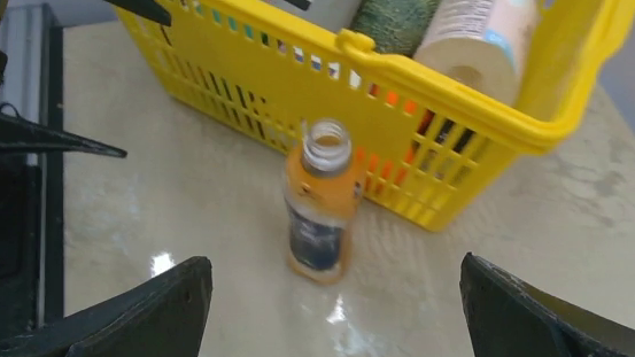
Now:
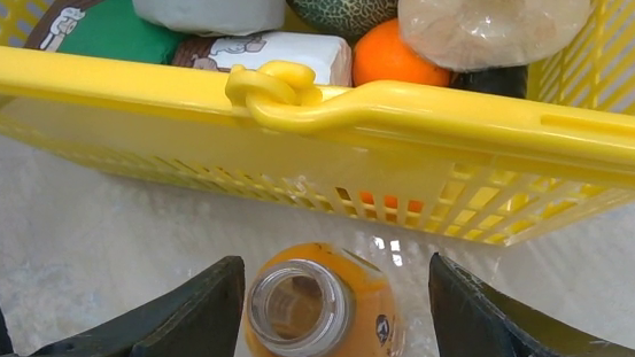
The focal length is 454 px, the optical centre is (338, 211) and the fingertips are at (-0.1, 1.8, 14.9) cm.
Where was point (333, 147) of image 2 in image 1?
[361, 96]
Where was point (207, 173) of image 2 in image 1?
[261, 114]
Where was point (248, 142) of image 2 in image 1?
[312, 85]
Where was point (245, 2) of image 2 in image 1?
[326, 23]
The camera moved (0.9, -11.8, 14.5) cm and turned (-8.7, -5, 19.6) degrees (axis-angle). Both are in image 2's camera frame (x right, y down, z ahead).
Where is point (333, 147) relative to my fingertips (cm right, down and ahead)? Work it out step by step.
In image 1: (361, 96)
Lens distortion: small
Without the rotation = (361, 96) rotated by (8.7, 5, -19.6) degrees = (348, 12)
Disparity in y = 12 − 147 = -135 px
Pixels from centre = 12 − 211 = -199 px
Depth = (focal length × move down − pixels from centre × move ahead) ÷ disparity = (454 × (-11.8) − (-199) × 14.5) ÷ (-135) = (-5357.2 − (-2885.5)) ÷ (-135) = -2471.7 ÷ (-135) = 18.3 cm
Right of the camera = (x − centre x) × depth ÷ focal length = (333 − 338) × 18.3 ÷ 454 = -0.2 cm
Down from the camera = (y − centre y) × depth ÷ focal length = (147 − 211) × 18.3 ÷ 454 = -2.6 cm
From the fingertips = (right, down, depth) − fingertips = (-0.2, -2.6, 18.3) − (-0.1, 1.8, 14.9) = (-0.1, -4.4, 3.4) cm
Between the fingers? no
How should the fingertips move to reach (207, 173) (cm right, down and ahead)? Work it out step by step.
In image 1: (261, 114)
Lens distortion: small
Without the rotation = (261, 114) rotated by (8.7, 5, -19.6) degrees = (258, 68)
Disparity in y = 68 − 173 = -105 px
Pixels from centre = 68 − 211 = -143 px
Depth = (focal length × move down − pixels from centre × move ahead) ÷ disparity = (454 × (-11.8) − (-143) × 14.5) ÷ (-105) = (-5357.2 − (-2073.5)) ÷ (-105) = -3283.7 ÷ (-105) = 31.3 cm
Right of the camera = (x − centre x) × depth ÷ focal length = (207 − 338) × 31.3 ÷ 454 = -9.0 cm
Down from the camera = (y − centre y) × depth ÷ focal length = (173 − 211) × 31.3 ÷ 454 = -2.6 cm
From the fingertips = (right, down, depth) − fingertips = (-9.0, -2.6, 31.3) − (-0.1, 1.8, 14.9) = (-8.9, -4.4, 16.4) cm
Between the fingers? no
